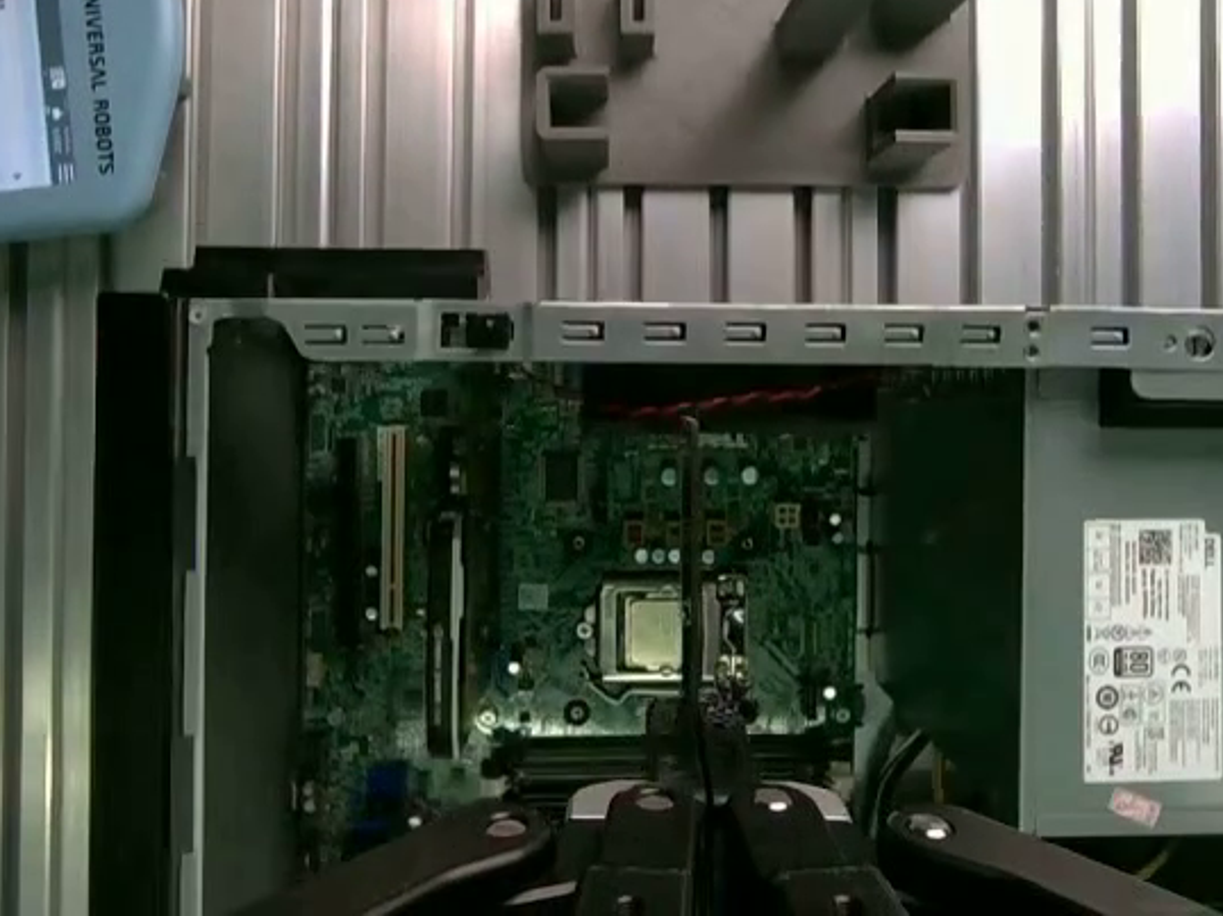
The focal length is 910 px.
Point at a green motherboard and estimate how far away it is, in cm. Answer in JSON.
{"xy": [548, 505], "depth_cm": 39.9}
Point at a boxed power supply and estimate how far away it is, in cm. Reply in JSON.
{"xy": [1155, 596], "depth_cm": 26.5}
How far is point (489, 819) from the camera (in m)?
0.110
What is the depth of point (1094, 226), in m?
0.426
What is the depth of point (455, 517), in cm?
33.1
